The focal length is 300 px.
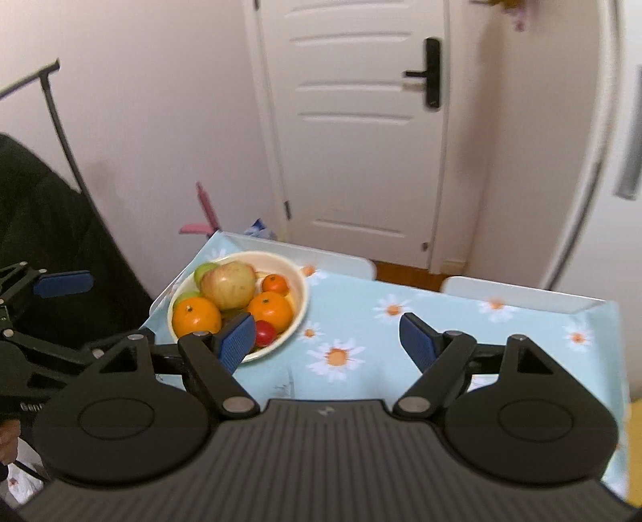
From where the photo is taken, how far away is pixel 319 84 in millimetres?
1102

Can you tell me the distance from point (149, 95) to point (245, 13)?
0.629 meters

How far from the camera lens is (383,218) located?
139.6 cm

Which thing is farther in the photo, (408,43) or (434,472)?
(408,43)

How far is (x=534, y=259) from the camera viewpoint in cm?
45.7

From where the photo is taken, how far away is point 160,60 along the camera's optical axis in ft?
2.283

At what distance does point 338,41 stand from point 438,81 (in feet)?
1.359

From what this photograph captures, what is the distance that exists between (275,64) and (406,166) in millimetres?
719

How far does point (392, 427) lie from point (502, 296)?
0.390 m

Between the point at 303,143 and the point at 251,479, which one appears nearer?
the point at 251,479

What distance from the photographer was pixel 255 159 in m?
1.323

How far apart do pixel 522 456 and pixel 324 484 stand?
0.118ft

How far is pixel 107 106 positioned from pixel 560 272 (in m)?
1.089

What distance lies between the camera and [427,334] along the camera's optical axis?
0.108 meters

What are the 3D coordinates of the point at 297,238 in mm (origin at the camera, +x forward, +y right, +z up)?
(1689, -157, 52)

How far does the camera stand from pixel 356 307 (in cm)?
39.9

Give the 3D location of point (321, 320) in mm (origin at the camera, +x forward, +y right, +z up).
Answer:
(388, -6, -96)

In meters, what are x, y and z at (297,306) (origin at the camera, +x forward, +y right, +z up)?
(0.386, -0.036, -0.077)

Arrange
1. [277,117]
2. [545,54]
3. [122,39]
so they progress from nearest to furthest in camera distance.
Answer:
1. [545,54]
2. [122,39]
3. [277,117]

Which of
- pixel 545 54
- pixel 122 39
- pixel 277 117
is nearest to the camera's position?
pixel 545 54

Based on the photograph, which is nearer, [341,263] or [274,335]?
[274,335]

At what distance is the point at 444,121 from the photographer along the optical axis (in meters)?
1.011

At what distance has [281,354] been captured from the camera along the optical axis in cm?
35.0
